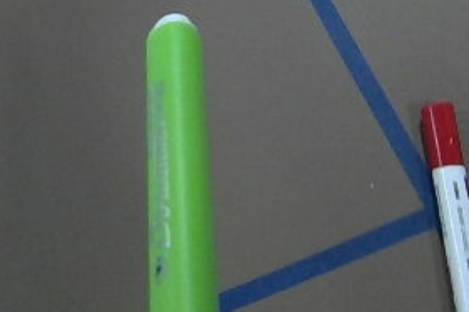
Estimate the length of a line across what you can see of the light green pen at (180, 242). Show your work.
True size ≈ 1.3 cm
Opposite edges: (149, 244), (214, 240)
Size in the image = sqrt((214 - 149)^2 + (244 - 240)^2) = 65 px
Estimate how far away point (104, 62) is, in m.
0.444
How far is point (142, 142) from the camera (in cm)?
42.3
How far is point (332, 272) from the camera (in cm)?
37.5
